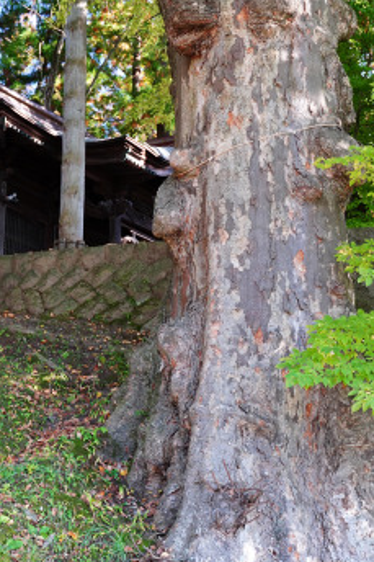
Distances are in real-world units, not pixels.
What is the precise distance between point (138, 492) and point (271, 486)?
94cm

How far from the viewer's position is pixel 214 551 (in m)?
4.14

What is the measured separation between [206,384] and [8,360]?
3.03 m

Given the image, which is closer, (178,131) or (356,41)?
(178,131)

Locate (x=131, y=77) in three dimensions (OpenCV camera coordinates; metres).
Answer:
(-1.41, -5.17, 20.16)

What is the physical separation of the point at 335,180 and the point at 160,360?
1.71 metres

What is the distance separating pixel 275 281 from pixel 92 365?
280cm

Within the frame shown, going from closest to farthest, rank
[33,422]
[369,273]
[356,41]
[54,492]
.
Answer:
[369,273], [54,492], [33,422], [356,41]

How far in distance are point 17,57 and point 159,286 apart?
14925 millimetres

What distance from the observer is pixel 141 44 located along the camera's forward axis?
16858mm

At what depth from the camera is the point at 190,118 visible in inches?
201

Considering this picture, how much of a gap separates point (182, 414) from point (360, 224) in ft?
10.9

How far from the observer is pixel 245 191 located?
477 centimetres

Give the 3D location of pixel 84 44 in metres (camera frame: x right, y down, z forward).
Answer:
(-1.61, -3.71, 12.43)

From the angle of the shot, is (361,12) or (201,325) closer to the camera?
(201,325)

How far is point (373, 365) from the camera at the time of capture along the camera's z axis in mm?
3923

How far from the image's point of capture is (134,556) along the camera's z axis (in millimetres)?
4383

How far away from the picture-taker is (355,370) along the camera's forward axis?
391 centimetres

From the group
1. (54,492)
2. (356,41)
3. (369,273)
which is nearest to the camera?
(369,273)

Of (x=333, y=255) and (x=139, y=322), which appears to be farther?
(x=139, y=322)

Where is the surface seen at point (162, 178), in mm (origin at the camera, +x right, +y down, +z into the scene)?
(-406, -1702, 13247)

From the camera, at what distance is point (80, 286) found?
28.5ft

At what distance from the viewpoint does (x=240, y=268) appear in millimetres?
4668
